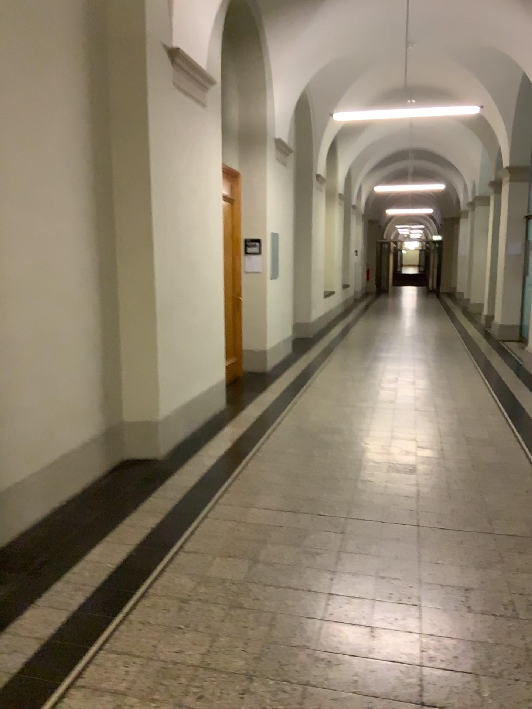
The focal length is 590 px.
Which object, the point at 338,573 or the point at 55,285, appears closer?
the point at 338,573

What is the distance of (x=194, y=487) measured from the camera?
3.89 m

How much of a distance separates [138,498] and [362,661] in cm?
192

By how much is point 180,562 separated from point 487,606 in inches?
56.6

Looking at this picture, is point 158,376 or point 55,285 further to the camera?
point 158,376

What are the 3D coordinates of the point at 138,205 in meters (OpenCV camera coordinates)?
(-0.89, -1.00, 4.19)

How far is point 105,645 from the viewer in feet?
7.59

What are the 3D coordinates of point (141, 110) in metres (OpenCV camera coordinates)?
(-0.85, -1.63, 4.08)

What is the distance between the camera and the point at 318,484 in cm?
393

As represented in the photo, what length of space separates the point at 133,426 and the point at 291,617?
2.28 metres

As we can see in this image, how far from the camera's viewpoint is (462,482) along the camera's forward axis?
3941 millimetres

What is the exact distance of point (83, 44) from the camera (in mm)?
3730

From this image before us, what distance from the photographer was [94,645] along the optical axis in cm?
231

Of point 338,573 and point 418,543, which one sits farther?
point 418,543

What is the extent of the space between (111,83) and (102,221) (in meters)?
0.93

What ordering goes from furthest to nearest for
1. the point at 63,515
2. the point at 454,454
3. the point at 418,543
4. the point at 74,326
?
the point at 454,454 > the point at 74,326 > the point at 63,515 > the point at 418,543

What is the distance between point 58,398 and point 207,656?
1.89 meters

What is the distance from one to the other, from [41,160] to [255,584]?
8.27ft

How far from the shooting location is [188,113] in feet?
16.0

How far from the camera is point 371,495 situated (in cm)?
374

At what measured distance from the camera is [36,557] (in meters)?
2.95

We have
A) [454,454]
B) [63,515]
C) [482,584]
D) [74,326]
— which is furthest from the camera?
[454,454]

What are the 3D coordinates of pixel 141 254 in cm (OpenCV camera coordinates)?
(-89, -66, 425)
